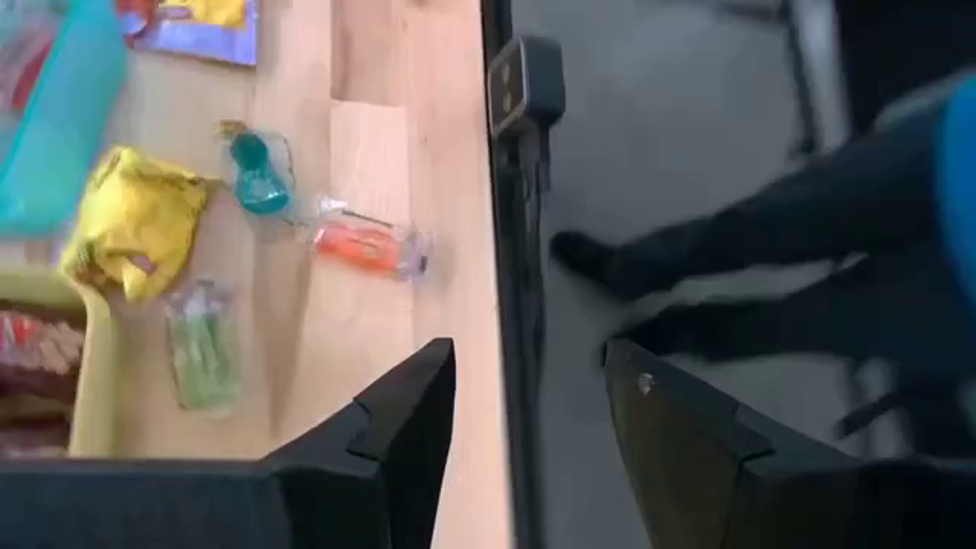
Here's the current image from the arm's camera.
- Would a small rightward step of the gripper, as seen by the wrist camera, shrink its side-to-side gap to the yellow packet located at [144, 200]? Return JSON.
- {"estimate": "no"}
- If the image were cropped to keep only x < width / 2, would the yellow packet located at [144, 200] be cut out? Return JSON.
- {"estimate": "no"}
